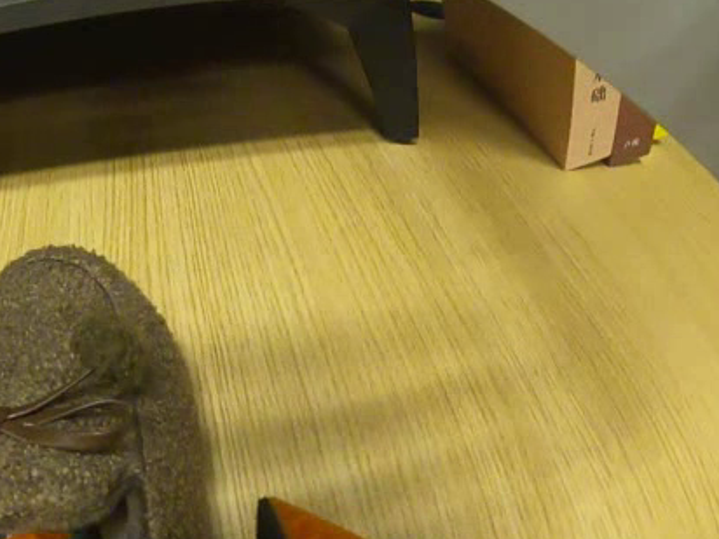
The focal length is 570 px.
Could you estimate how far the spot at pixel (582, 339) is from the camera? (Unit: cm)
It's 30.2 cm away.
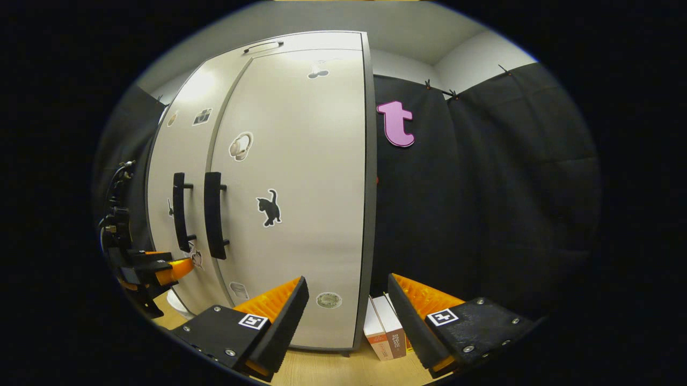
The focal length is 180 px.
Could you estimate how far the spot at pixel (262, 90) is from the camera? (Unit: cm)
It's 22.5 cm away.
